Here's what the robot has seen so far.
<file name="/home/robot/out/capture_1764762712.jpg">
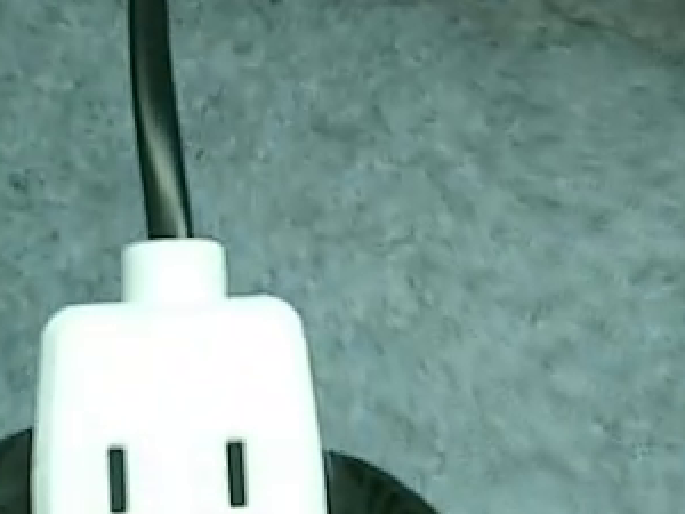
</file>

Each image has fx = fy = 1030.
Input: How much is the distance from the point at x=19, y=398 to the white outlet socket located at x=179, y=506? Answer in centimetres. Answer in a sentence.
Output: Taking depth into account, the point at x=19, y=398 and the white outlet socket located at x=179, y=506 are 7.9 centimeters apart.
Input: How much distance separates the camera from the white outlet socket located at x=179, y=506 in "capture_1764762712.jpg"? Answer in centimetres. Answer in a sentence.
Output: Along the camera's viewing axis, the white outlet socket located at x=179, y=506 in "capture_1764762712.jpg" is 10.6 centimeters out.
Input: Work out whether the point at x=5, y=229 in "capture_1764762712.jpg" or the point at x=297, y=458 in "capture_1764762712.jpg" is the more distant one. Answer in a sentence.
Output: Between the point at x=5, y=229 in "capture_1764762712.jpg" and the point at x=297, y=458 in "capture_1764762712.jpg", the one lying at greater depth is the point at x=5, y=229 in "capture_1764762712.jpg".
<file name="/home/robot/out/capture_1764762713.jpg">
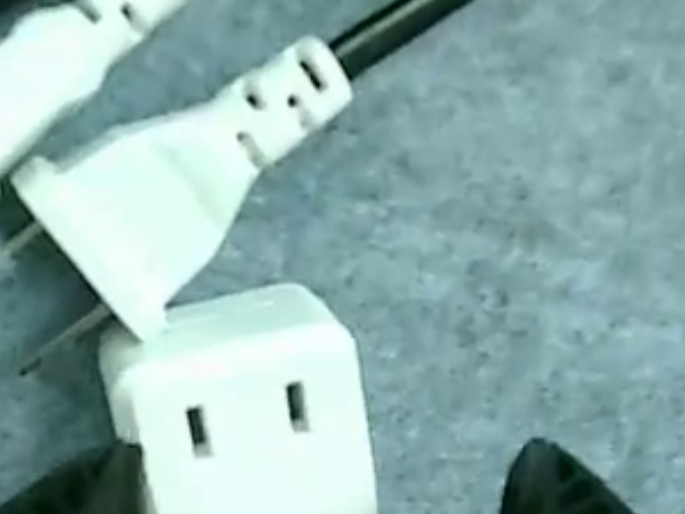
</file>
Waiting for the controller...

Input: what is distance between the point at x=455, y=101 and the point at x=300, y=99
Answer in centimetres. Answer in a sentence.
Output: The point at x=455, y=101 and the point at x=300, y=99 are 2.7 centimeters apart.
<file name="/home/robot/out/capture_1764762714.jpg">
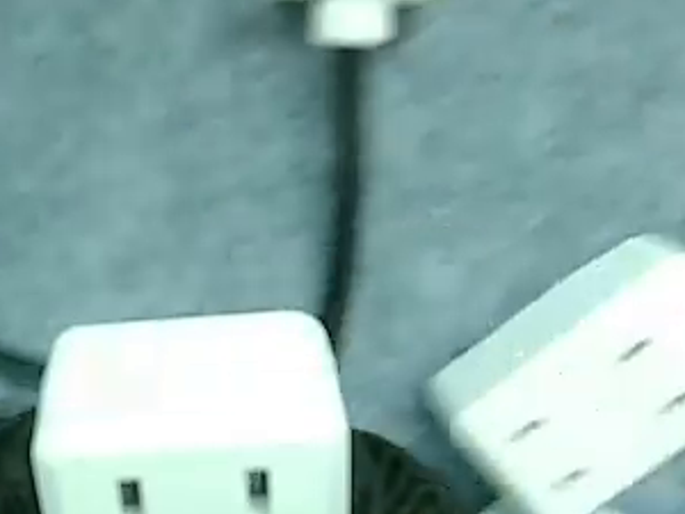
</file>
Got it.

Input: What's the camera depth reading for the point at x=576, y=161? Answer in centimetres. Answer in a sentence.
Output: The point at x=576, y=161 has a depth from the camera of 18.7 centimeters.
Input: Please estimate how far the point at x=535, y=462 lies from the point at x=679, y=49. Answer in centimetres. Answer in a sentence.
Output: The distance of the point at x=535, y=462 from the point at x=679, y=49 is about 7.5 centimeters.
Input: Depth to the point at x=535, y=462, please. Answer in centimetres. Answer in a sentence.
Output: The point at x=535, y=462 sits 17.5 centimeters from the camera.
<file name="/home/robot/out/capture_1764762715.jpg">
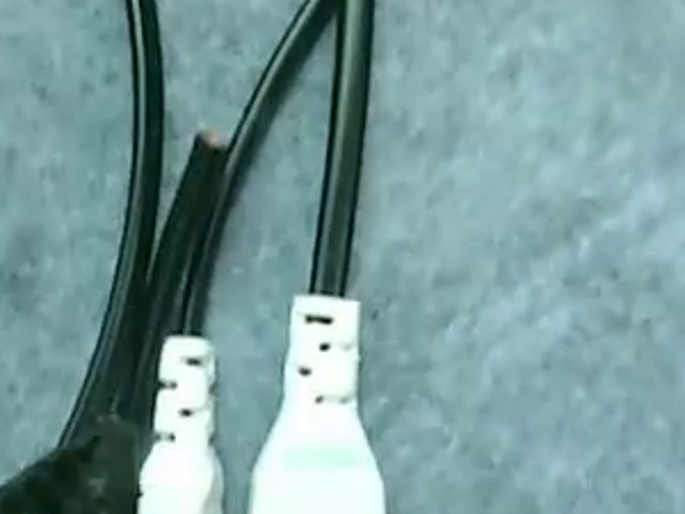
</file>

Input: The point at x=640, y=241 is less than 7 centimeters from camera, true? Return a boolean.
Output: false
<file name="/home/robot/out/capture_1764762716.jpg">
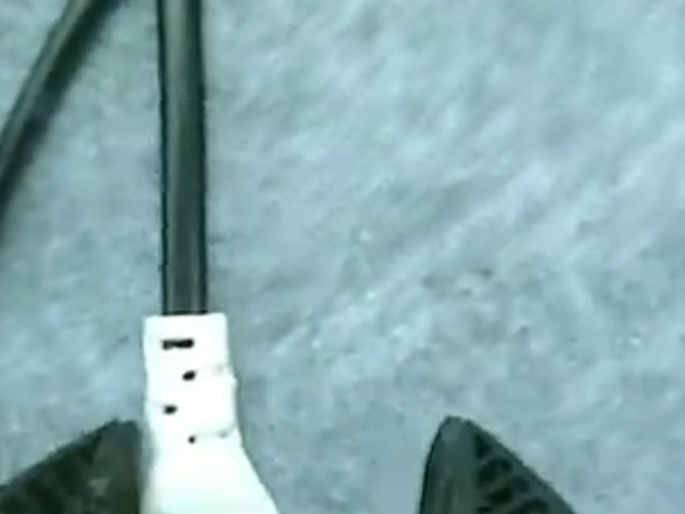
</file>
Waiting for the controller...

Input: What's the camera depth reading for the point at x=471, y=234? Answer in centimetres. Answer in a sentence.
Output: Relative to the camera, the point at x=471, y=234 sits at a depth of 13.3 centimeters.
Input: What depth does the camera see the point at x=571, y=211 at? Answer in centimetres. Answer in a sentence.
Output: The camera sees the point at x=571, y=211 at a depth of 13.5 centimeters.
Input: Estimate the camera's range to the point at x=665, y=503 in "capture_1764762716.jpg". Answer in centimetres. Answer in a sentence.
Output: The point at x=665, y=503 in "capture_1764762716.jpg" appears at a camera distance of 13.7 centimeters.
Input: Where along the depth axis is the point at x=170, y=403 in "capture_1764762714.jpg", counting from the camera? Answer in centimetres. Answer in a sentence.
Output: From where the picture was taken, the point at x=170, y=403 in "capture_1764762714.jpg" is about 10.5 centimeters away.
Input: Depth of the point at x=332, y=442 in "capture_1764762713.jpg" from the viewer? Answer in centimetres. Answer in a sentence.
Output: From the lens, the point at x=332, y=442 in "capture_1764762713.jpg" is about 11.6 centimeters away.
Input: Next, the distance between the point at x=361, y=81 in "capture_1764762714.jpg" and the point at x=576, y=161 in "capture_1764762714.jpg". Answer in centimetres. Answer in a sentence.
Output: A string stretched from the point at x=361, y=81 in "capture_1764762714.jpg" to the point at x=576, y=161 in "capture_1764762714.jpg" would measure 4.1 centimeters.
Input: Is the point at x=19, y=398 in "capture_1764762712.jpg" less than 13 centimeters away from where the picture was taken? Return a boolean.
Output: false
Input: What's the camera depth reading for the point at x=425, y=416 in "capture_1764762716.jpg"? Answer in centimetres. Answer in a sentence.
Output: From where the picture was taken, the point at x=425, y=416 in "capture_1764762716.jpg" is about 13.1 centimeters away.
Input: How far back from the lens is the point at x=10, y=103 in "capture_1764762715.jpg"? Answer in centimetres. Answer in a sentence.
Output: Looking through the camera, the point at x=10, y=103 in "capture_1764762715.jpg" is about 15.1 centimeters away.
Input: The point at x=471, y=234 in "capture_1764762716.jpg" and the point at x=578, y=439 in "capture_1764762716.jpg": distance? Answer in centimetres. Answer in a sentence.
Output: Taking depth into account, the point at x=471, y=234 in "capture_1764762716.jpg" and the point at x=578, y=439 in "capture_1764762716.jpg" are 2.9 centimeters apart.
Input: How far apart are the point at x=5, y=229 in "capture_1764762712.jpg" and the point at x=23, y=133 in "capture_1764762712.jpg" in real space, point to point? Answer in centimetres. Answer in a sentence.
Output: Going straight from the point at x=5, y=229 in "capture_1764762712.jpg" to the point at x=23, y=133 in "capture_1764762712.jpg" covers 1.9 centimeters.
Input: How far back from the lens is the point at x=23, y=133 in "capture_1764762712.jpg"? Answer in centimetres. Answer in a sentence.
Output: Relative to the camera, the point at x=23, y=133 in "capture_1764762712.jpg" sits at a depth of 18.8 centimeters.
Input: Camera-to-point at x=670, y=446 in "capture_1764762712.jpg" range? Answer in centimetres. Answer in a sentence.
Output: The z-distance from the camera to the point at x=670, y=446 in "capture_1764762712.jpg" is 18.4 centimeters.
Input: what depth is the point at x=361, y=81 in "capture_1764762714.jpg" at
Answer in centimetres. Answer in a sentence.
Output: The depth of the point at x=361, y=81 in "capture_1764762714.jpg" is 17.6 centimeters.
